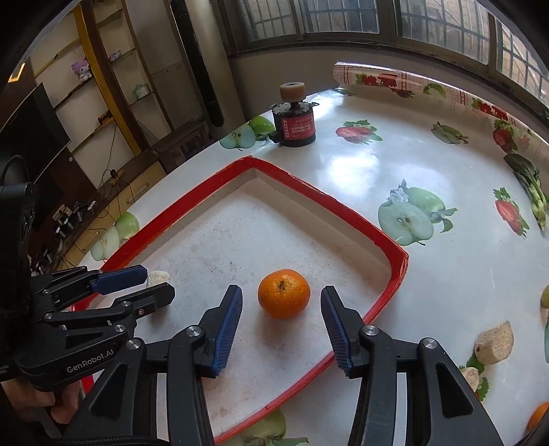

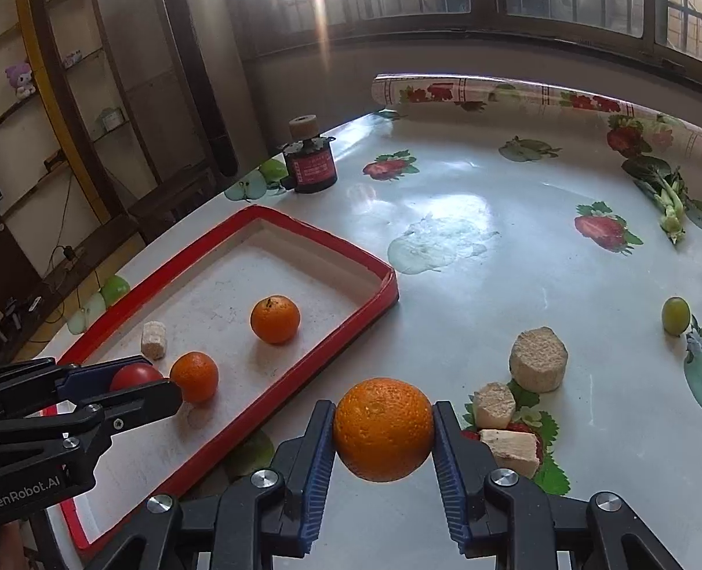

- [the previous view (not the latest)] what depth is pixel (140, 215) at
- It's about 240 mm away.
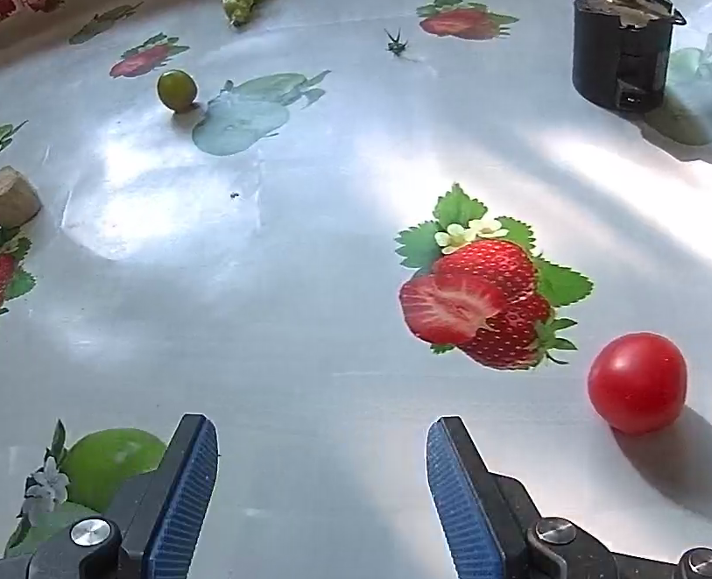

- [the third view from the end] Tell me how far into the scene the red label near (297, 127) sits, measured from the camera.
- Estimated at 261 mm.
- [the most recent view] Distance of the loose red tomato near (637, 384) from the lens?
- I'd estimate 142 mm.
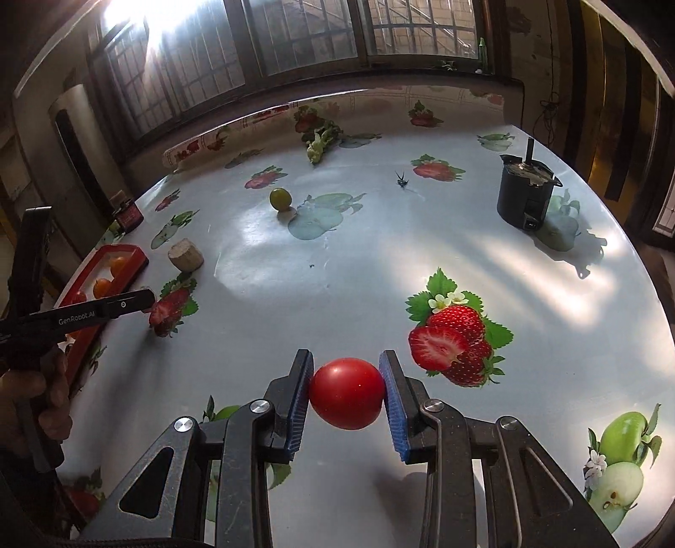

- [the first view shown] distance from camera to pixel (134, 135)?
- It's roughly 1373 mm from the lens.
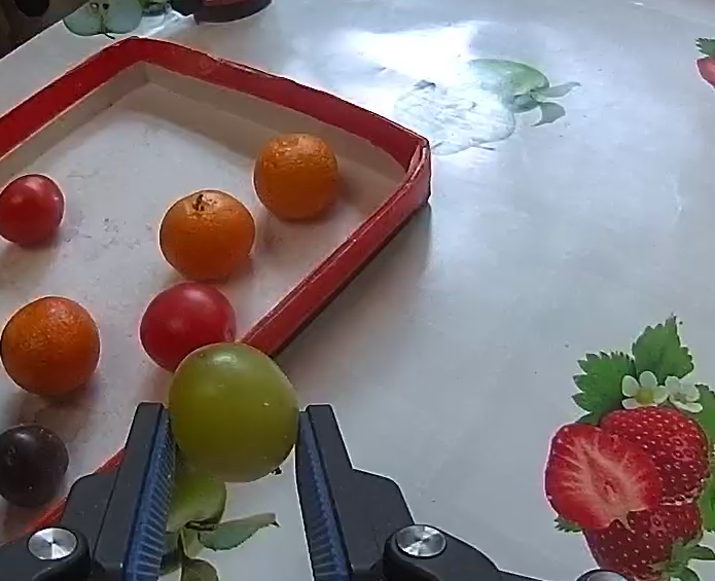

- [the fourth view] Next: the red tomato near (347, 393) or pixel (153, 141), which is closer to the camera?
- It's the red tomato near (347, 393).
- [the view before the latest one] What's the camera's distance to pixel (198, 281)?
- 245 mm from the camera.
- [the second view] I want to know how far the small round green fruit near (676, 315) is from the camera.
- Approximately 177 mm.
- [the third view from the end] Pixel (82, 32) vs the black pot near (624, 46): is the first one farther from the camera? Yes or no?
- Yes.
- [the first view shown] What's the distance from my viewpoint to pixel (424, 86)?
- Pixel (424, 86) sits about 251 mm away.
